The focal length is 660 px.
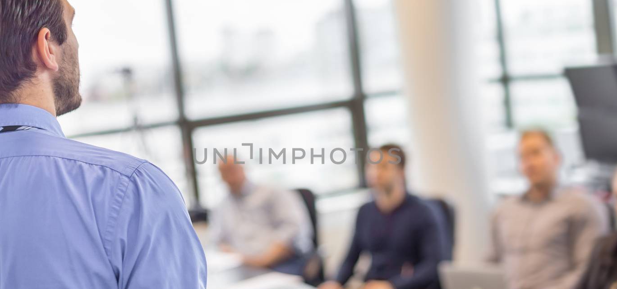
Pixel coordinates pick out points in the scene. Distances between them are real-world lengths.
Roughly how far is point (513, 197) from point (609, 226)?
0.45 meters

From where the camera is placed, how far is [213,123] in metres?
5.33

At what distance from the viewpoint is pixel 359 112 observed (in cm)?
583

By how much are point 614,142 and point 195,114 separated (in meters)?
3.05

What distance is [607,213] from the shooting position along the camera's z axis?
10.0 feet

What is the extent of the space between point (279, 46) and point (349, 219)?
1610 millimetres

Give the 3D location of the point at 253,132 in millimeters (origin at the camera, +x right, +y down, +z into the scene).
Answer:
(-460, -101, 5490)

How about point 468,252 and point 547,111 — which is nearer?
point 468,252

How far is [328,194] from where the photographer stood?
5819 mm

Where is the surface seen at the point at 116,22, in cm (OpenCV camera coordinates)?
(-146, -93, 502)

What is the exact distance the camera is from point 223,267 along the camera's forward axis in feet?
10.7

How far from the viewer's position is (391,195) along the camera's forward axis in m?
3.52

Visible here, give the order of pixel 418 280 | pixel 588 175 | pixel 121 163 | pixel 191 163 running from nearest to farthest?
pixel 121 163
pixel 418 280
pixel 588 175
pixel 191 163

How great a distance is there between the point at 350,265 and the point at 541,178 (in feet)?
3.73

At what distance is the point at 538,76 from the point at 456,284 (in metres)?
3.64

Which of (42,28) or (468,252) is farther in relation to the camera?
(468,252)

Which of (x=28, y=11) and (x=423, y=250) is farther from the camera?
(x=423, y=250)

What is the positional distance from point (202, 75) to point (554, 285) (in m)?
3.31

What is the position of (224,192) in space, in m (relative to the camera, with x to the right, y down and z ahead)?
(-0.56, 0.32, 4.38)

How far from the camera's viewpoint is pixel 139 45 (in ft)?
16.9

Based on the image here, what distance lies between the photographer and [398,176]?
11.4ft

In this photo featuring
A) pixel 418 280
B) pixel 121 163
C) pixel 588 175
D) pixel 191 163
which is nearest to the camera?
pixel 121 163

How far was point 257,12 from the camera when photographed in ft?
18.1
